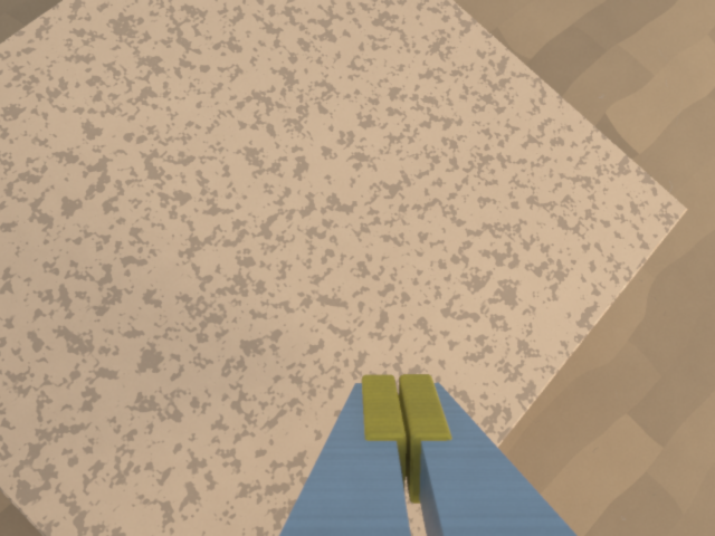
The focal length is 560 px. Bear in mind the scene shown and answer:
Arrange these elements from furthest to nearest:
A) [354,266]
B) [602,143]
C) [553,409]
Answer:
[553,409]
[602,143]
[354,266]

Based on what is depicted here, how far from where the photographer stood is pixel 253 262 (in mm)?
151

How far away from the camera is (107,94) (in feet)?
0.513

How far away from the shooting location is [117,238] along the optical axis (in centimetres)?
14.7

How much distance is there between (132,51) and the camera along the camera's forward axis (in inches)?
6.32

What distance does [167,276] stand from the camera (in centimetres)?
14.7

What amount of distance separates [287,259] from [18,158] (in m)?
0.077

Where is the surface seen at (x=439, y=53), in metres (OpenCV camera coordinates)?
(0.026, -0.067, 0.175)

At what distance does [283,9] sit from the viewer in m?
0.171

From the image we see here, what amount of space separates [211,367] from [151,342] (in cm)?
1.7

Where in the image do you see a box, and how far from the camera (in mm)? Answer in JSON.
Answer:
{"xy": [235, 247], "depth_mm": 152}

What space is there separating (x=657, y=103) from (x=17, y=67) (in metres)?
0.287

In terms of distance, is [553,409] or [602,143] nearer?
[602,143]

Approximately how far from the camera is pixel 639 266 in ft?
0.551

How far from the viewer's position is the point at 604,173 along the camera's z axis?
17.4 cm

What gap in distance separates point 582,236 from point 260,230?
0.310 feet

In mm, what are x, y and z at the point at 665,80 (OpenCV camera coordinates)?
(161, -98, 297)
